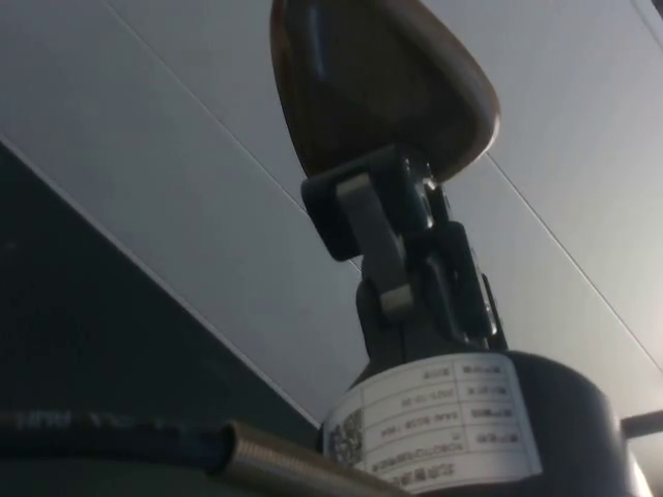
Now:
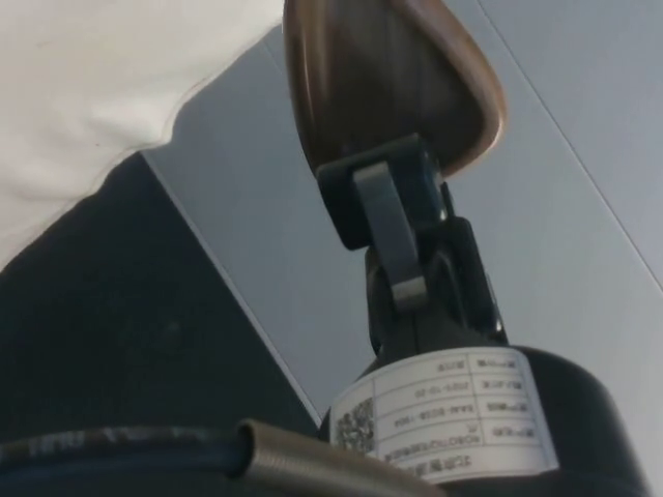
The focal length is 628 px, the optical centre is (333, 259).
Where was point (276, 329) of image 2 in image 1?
[123, 227]
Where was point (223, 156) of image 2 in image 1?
[18, 57]
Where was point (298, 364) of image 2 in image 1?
[155, 256]
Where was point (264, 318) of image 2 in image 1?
[109, 219]
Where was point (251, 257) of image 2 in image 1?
[78, 160]
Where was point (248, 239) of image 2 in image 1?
[69, 142]
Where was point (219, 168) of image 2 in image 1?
[16, 71]
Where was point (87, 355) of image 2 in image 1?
out of view
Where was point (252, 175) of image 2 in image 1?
[55, 72]
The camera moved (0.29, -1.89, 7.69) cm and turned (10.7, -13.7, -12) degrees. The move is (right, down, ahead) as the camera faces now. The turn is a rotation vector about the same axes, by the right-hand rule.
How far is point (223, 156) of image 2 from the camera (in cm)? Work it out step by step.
In image 1: (18, 57)
Lens distortion: small
Corrected for the turn = (18, 57) rotated by (-10.7, 13.7, 12) degrees = (228, 152)
Parallax in x = 228 - 223 = 5 px, too small to triangulate
Depth ≈ 139.5 cm
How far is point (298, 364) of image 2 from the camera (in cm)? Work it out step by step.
In image 1: (155, 256)
Lens distortion: small
Corrected for the turn = (155, 256) rotated by (-10.7, 13.7, 12) degrees = (300, 351)
Parallax in y = 351 - 364 = -13 px
Pixels from centre = 351 - 259 = 92 px
Depth = (focal length · move down - pixels from centre · move ahead) / parallax = (628 · (-1.89) - 92 · 7.69) / (-13) = (-1186.92 - 707.48) / (-13) = -1894.4 / (-13) = 145.7 cm
